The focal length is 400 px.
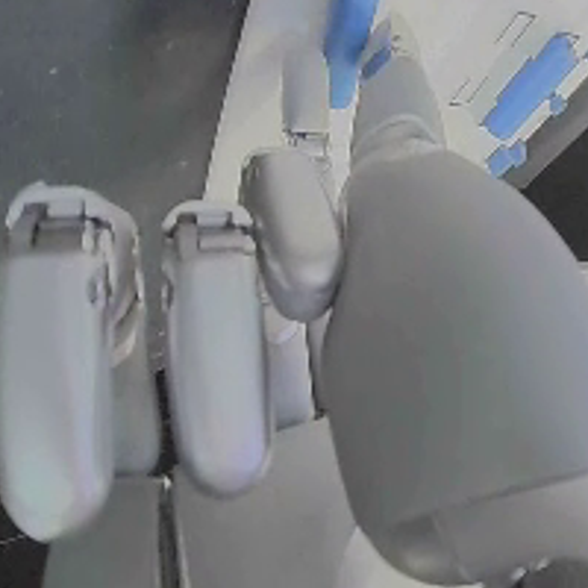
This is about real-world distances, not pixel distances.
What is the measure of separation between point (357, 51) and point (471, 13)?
7.2cm

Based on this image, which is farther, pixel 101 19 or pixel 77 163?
pixel 77 163

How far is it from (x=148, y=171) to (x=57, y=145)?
0.039m

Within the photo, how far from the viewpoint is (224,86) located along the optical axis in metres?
0.127

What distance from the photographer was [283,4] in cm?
10.0

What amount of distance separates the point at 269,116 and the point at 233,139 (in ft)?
0.051

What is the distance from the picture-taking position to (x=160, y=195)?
0.163 metres

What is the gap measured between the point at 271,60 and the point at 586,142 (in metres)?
0.784

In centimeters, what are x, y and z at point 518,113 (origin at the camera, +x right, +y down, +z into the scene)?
(12.3, -7.6, 18.3)

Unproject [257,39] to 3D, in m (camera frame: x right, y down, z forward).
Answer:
(-0.013, -0.060, 0.108)

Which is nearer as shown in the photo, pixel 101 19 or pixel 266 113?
pixel 101 19

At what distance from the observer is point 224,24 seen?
104 mm

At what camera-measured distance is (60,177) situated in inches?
4.90

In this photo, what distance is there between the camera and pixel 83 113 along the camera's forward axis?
0.352 ft

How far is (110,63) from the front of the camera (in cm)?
9.7

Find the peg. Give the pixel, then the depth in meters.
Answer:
(354,10), 0.093 meters

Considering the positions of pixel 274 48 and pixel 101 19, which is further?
pixel 274 48

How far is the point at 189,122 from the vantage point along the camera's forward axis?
0.133 m
